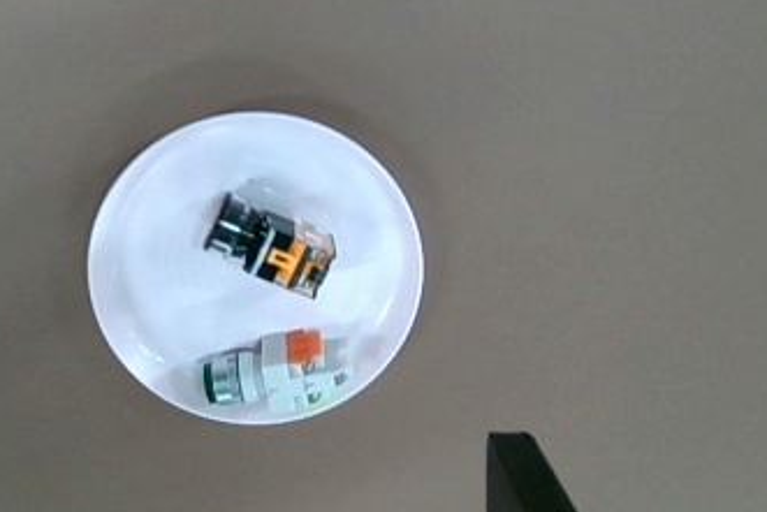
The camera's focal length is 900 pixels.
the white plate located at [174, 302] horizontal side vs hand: Left
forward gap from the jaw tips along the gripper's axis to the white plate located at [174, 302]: 34.8 cm
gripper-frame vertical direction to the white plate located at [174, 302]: Down
